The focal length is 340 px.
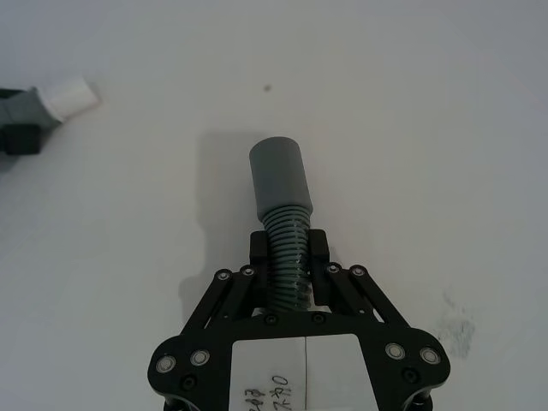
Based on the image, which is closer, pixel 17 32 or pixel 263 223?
pixel 263 223

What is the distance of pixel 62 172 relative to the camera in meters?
0.185

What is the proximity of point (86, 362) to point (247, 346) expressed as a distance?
93 mm

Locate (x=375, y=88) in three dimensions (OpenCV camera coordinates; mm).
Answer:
(59, -69, 198)

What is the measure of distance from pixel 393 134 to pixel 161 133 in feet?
0.430

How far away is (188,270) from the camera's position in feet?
0.542

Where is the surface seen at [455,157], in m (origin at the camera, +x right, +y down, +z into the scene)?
(0.098, -0.026, 0.182)

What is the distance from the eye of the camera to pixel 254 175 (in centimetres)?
17.7

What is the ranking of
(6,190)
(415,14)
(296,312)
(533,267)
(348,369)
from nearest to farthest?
1. (348,369)
2. (296,312)
3. (533,267)
4. (6,190)
5. (415,14)

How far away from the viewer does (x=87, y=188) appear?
18.1 cm

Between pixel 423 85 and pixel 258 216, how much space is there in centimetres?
12.6

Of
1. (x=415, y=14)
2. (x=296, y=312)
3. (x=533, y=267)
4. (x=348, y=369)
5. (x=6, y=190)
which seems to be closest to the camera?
(x=348, y=369)

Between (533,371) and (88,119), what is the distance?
260mm

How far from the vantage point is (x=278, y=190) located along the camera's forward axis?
16.8cm

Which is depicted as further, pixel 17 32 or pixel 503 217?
pixel 17 32

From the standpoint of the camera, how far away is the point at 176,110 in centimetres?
19.6

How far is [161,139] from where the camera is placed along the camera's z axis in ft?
0.623

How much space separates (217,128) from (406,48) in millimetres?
128

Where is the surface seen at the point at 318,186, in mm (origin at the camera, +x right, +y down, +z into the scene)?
(23, -10, 178)

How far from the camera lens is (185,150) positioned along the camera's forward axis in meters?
0.187

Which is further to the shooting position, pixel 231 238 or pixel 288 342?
pixel 231 238

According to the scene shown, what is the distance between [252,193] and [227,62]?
8.9cm

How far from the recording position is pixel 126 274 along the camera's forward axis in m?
0.165
